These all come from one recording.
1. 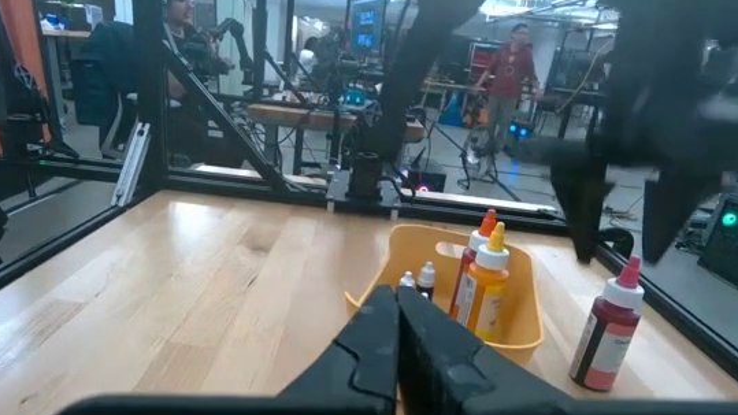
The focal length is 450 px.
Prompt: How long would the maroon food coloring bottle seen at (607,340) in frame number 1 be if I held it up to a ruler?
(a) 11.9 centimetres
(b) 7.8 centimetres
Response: (a) 11.9 centimetres

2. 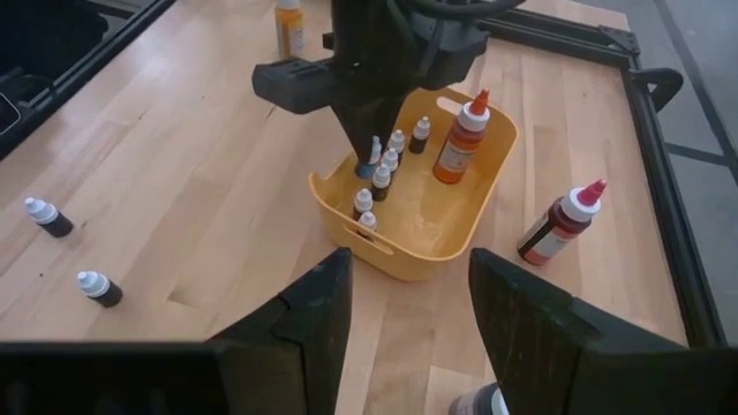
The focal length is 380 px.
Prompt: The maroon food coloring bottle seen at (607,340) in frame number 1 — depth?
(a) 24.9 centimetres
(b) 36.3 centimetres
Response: (b) 36.3 centimetres

